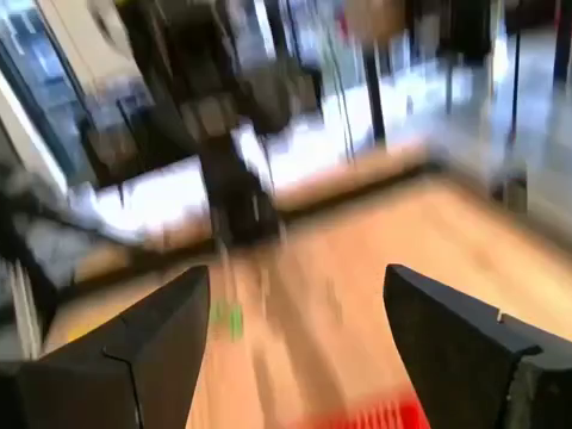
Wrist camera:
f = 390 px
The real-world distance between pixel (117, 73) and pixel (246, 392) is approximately 2.91 m.
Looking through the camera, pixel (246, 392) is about 0.43 m away.
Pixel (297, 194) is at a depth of 0.75 m.
